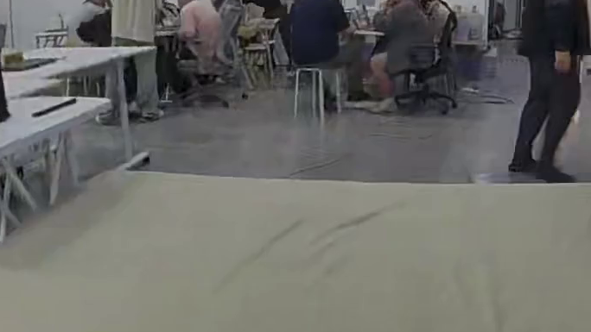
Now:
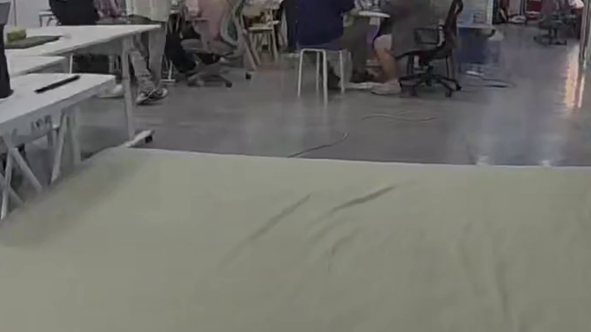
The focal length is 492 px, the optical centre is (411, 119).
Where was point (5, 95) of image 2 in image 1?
[3, 118]
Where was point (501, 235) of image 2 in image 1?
[497, 253]
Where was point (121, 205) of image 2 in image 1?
[119, 227]
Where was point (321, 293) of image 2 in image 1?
[318, 313]
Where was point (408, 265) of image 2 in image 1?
[404, 283]
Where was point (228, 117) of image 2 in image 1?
[225, 138]
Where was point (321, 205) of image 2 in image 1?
[318, 225]
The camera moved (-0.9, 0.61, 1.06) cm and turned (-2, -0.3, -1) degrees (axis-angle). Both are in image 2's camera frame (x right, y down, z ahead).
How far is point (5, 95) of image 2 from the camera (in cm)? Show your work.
Match in image 1: (3, 118)
Lens distortion: too large to triangulate
Depth ≈ 107.5 cm
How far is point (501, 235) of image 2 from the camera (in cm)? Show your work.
Match in image 1: (497, 253)
Lens distortion: small
Without the rotation = (497, 253) rotated by (2, 0.3, 1) degrees = (497, 236)
Parallax in x = 497 - 501 = -4 px, too small to triangulate
Depth ≈ 107.7 cm
